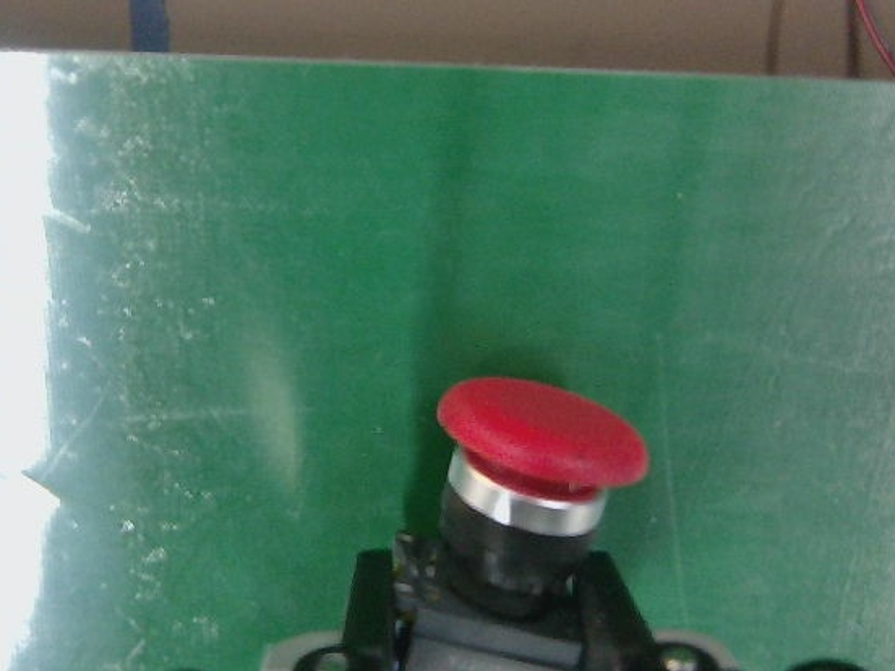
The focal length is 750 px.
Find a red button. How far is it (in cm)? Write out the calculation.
Location: (543, 441)
Opposite edges: (438, 414), (646, 466)
Span in the image = √((646 − 438)² + (466 − 414)²) = 214 px
True span ≈ 3.9 cm
Distance = focal length × true span / span in the image = 750 × 3.9 / 214 = 13.7 cm
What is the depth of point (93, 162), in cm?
14.6
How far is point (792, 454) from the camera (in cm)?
16.2
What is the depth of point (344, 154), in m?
0.146
